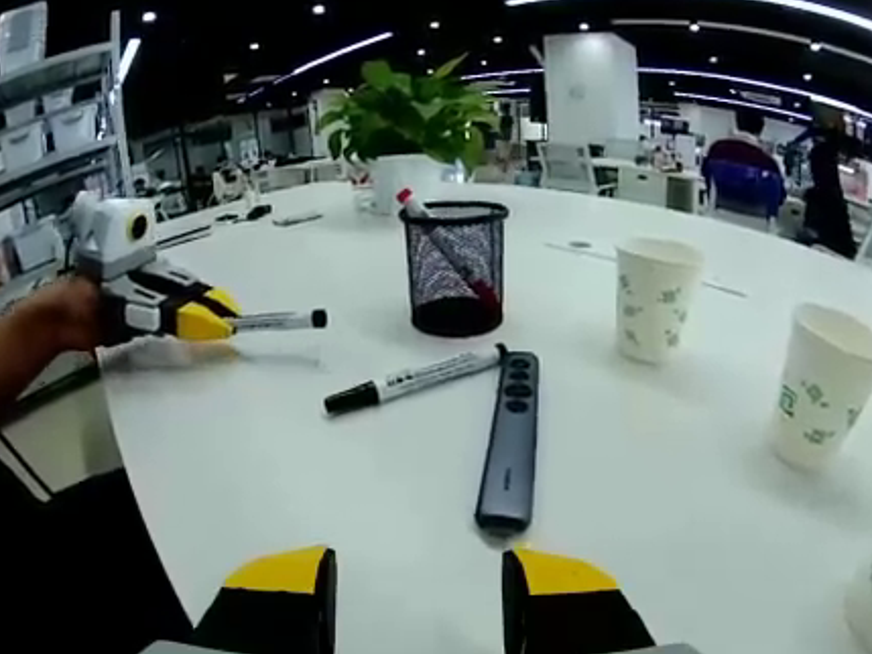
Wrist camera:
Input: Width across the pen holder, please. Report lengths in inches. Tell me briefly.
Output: Best guess: 3 in.
